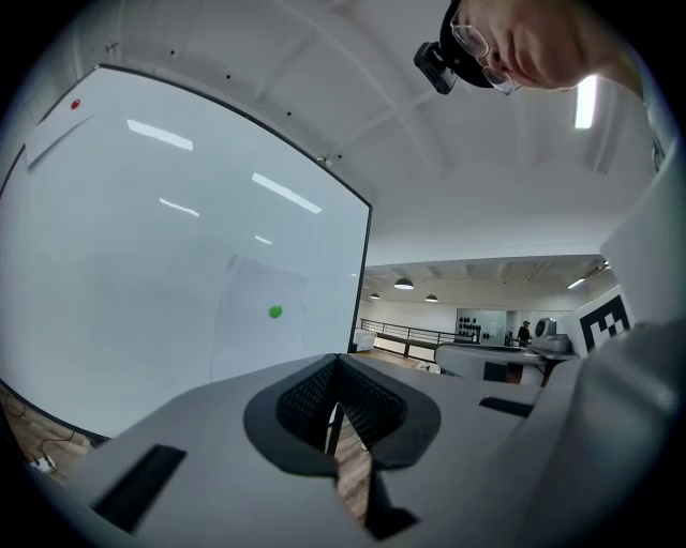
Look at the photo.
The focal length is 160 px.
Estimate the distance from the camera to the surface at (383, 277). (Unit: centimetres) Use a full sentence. The distance from the camera to the surface at (383, 277) is 607 cm.
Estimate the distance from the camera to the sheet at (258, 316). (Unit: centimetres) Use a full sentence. The distance from the camera to the sheet at (258, 316) is 33 cm.
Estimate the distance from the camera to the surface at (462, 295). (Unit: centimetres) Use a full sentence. The distance from the camera to the surface at (462, 295) is 524 cm.
